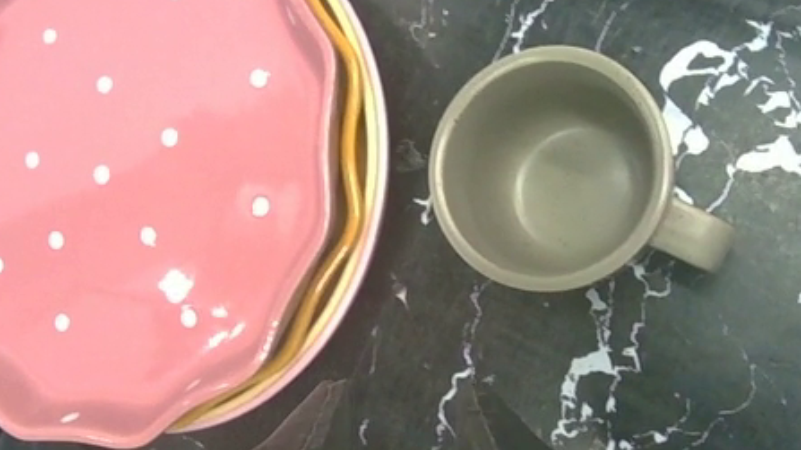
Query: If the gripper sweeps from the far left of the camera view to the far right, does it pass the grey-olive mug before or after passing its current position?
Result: after
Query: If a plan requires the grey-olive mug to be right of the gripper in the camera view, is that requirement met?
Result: yes
